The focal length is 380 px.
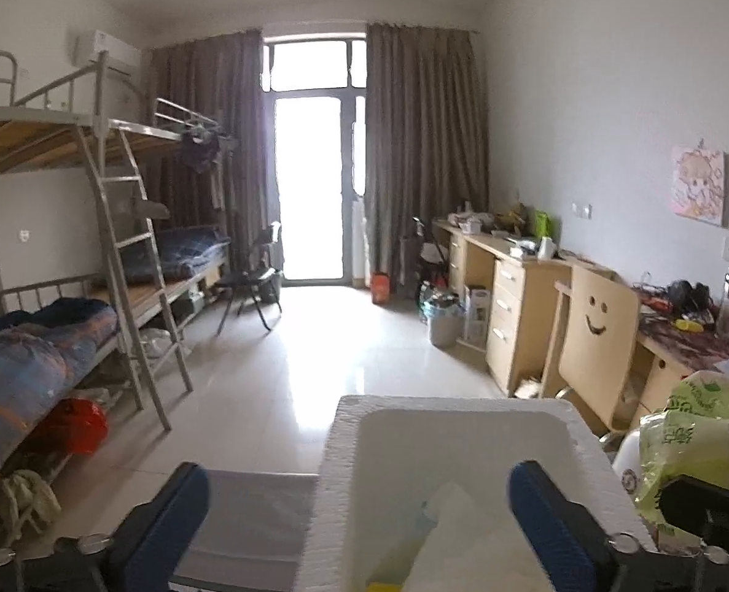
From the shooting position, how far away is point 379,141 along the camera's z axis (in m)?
3.379

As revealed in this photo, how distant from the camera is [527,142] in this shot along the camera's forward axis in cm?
260.4

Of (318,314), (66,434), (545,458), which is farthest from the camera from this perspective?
(318,314)

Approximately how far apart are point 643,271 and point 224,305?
10.154ft

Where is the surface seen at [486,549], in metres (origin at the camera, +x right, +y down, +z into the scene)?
(0.081, 0.160, 0.194)

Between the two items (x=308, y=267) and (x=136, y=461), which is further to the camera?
(x=308, y=267)

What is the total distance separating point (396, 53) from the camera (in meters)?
3.123

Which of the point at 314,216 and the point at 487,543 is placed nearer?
the point at 487,543

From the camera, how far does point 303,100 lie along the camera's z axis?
3.375 metres

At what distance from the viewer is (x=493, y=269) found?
2.439m

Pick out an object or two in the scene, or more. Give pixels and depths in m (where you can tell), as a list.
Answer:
- pack [690, 438]
- smiley-backed chair [595, 334]: 1.041 m

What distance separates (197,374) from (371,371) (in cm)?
105.3

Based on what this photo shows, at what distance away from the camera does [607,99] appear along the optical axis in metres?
1.550

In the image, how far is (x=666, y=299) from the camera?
1.098 m

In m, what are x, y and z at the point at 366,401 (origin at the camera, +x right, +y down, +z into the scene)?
(0.002, 0.071, 0.248)

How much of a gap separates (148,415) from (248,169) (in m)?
2.447

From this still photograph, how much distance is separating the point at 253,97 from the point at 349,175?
4.067ft

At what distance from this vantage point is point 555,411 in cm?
23.2
